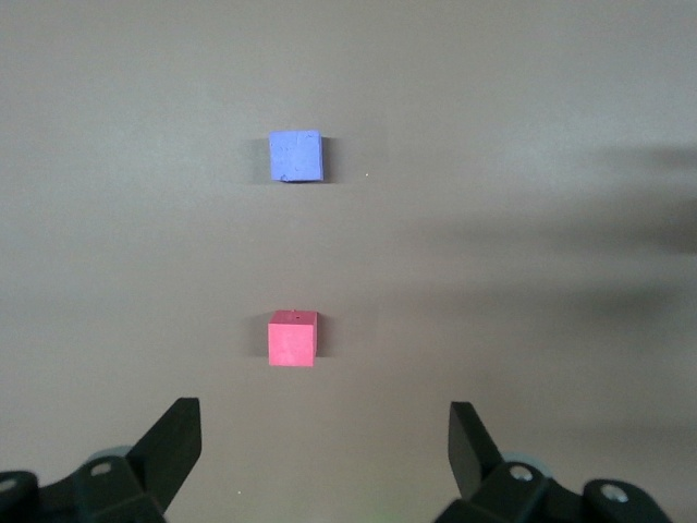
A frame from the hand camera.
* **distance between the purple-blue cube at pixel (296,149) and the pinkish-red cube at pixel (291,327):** 0.227 metres
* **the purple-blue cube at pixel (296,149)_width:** 0.063 metres
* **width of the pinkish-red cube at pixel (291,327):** 0.064 metres
